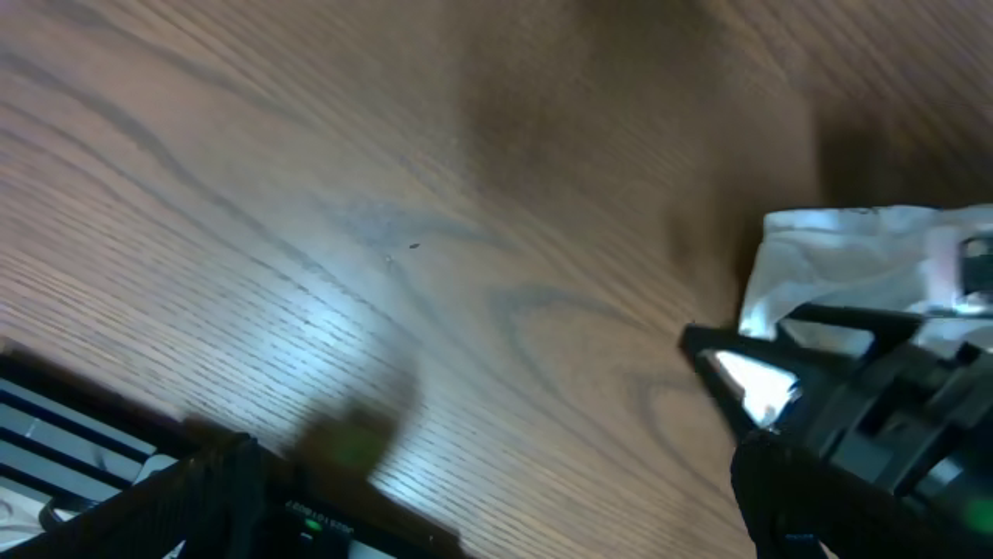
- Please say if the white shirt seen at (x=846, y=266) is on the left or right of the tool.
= right
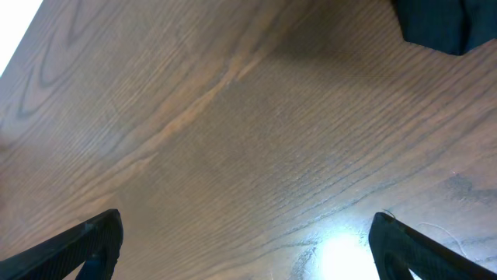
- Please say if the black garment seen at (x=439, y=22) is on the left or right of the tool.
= right
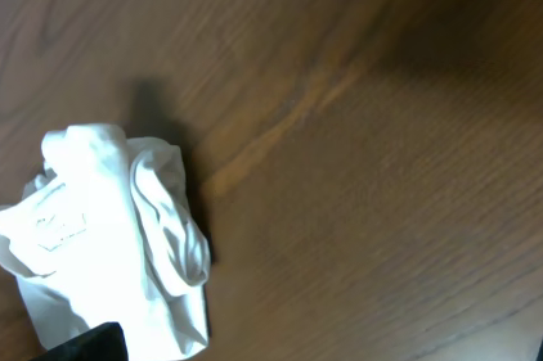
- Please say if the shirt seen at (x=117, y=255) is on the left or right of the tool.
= left
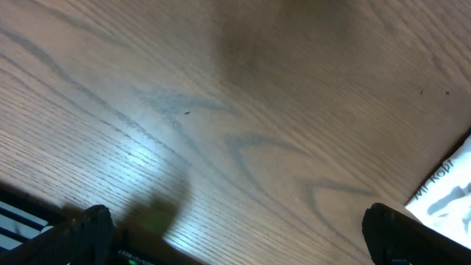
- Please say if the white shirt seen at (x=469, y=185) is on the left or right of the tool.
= right
